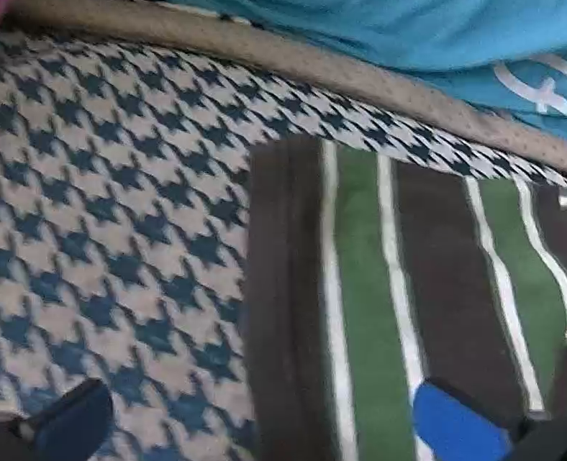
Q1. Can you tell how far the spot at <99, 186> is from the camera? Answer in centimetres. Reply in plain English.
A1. About 23.2 centimeters from the camera.

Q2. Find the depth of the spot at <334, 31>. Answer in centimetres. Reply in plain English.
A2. Roughly 32.0 centimeters.

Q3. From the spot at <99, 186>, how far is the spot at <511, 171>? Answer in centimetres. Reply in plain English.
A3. About 22.3 centimeters.

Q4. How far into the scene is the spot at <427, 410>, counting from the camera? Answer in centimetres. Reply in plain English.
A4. Estimated at 12.5 centimeters.

